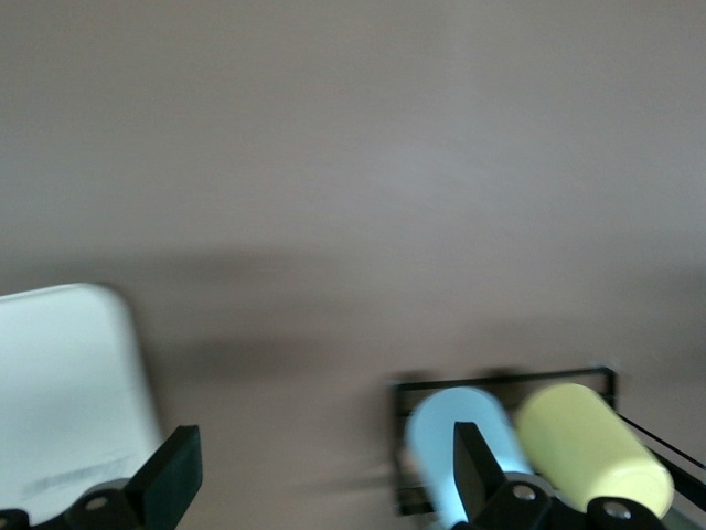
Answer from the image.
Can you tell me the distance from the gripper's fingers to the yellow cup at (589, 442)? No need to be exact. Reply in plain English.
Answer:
Straight-line range from the fingertips to the yellow cup at (589, 442): 226 millimetres.
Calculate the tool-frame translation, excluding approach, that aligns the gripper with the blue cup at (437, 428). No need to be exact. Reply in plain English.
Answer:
The alignment correction needed for the blue cup at (437, 428) in the gripper's frame is 68 millimetres to the right and 63 millimetres down.
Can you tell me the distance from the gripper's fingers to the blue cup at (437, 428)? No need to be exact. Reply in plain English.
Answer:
Straight-line range from the fingertips to the blue cup at (437, 428): 163 millimetres.
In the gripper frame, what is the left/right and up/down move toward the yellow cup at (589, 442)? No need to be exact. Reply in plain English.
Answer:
The in-plane displacement from the gripper axis to the yellow cup at (589, 442) amounts to 173 millimetres to the right and 70 millimetres down.
